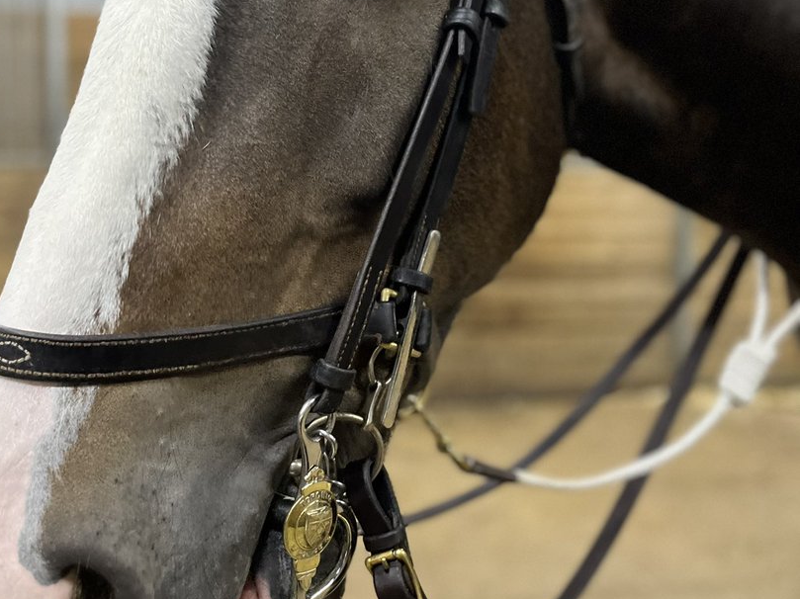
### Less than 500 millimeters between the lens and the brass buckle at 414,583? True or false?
false

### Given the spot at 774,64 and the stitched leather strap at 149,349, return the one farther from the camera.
the spot at 774,64

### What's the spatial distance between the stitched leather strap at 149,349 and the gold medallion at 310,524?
133 millimeters

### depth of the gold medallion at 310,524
687 millimeters

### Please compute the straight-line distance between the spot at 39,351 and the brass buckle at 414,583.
268 millimeters

